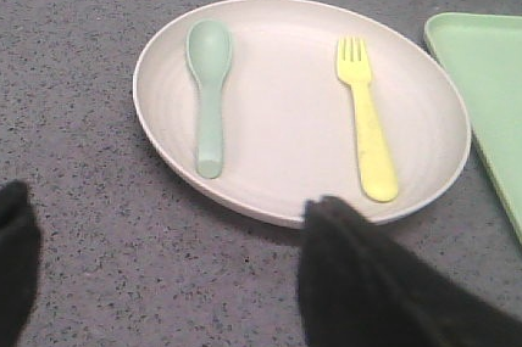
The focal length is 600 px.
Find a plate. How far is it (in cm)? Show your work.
Position in the image: (289, 150)
Edges: (137, 112), (466, 112)
Size in the image = 466 - 137 = 329 px
Actual size ≈ 21.8 cm
Distance = focal length · actual size / size in the image = 600 · 21.8 / 329 = 39.8 cm
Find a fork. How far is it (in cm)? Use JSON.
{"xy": [376, 168], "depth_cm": 37.9}
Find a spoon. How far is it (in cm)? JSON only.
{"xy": [209, 43], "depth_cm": 45.6}
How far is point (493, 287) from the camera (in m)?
0.33
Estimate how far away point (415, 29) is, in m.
0.52
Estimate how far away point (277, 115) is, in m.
0.43
